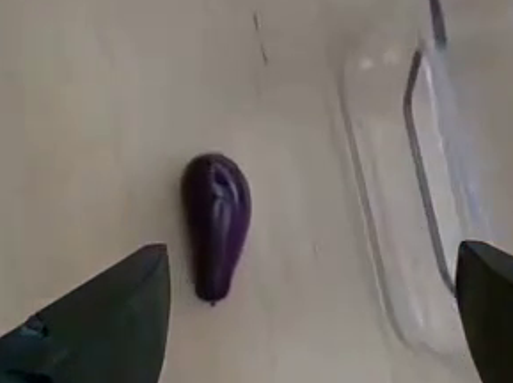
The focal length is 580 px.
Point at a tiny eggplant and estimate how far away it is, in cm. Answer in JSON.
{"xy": [215, 220], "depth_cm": 21.8}
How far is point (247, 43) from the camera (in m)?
0.241
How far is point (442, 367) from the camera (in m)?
0.239
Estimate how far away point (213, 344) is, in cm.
22.7
